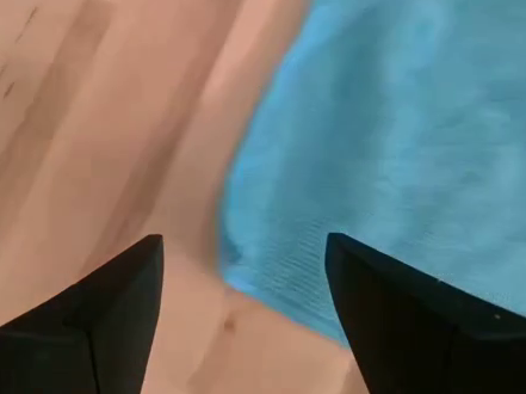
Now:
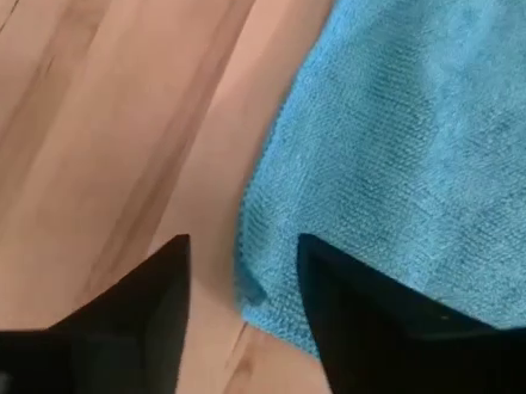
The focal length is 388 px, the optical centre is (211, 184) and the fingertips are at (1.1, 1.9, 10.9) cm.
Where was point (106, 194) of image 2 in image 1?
[108, 180]
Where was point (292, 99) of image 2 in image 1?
[270, 97]
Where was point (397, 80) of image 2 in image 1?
[361, 81]
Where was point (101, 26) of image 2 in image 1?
[106, 34]
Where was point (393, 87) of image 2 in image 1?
[356, 87]
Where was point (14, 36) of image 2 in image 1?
[29, 44]
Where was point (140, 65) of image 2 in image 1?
[138, 68]
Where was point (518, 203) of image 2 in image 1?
[466, 187]
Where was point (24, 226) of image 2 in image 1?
[38, 208]
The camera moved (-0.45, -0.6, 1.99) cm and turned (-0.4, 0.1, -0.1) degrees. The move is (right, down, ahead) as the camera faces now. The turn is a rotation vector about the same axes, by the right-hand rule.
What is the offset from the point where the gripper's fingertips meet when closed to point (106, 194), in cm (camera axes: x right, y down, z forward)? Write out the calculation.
Match in image 1: (108, 180)
Lens distortion: small
With the camera's turn undone = (108, 180) rotated by (0.4, -0.1, 0.1) degrees = (107, 177)
Shift in y = 177 − 194 = -17 px
Pixels from centre = 177 − 184 = -7 px
Depth = (focal length × move down − pixels from centre × move ahead) ÷ shift = (388 × (-0.6) − (-7) × 1.99) ÷ (-17) = (-232.8 − (-13.93)) ÷ (-17) = -218.87 ÷ (-17) = 12.9 cm
Right of the camera = (x − centre x) × depth ÷ focal length = (106 − 211) × 12.9 ÷ 388 = -3.5 cm
Down from the camera = (y − centre y) × depth ÷ focal length = (194 − 184) × 12.9 ÷ 388 = 0.3 cm
From the fingertips = (right, down, depth) − fingertips = (-3.5, 0.3, 12.9) − (1.1, 1.9, 10.9) = (-4.6, -1.6, 2.0) cm
Between the fingers? no
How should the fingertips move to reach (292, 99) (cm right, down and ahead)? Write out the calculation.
Match in image 1: (270, 97)
Lens distortion: small
With the camera's turn undone = (270, 97) rotated by (0.4, -0.1, 0.1) degrees = (270, 94)
Shift in x = 270 − 292 = -22 px
Pixels from centre = 270 − 211 = 59 px
Depth = (focal length × move right − pixels from centre × move ahead) ÷ shift = (388 × (-0.45) − 59 × 1.99) ÷ (-22) = (-174.6 − 117.41) ÷ (-22) = -292.01 ÷ (-22) = 13.3 cm
Right of the camera = (x − centre x) × depth ÷ focal length = (292 − 211) × 13.3 ÷ 388 = 2.8 cm
Down from the camera = (y − centre y) × depth ÷ focal length = (99 − 184) × 13.3 ÷ 388 = -2.9 cm
From the fingertips = (right, down, depth) − fingertips = (2.8, -2.9, 13.3) − (1.1, 1.9, 10.9) = (1.7, -4.8, 2.4) cm
Between the fingers? no
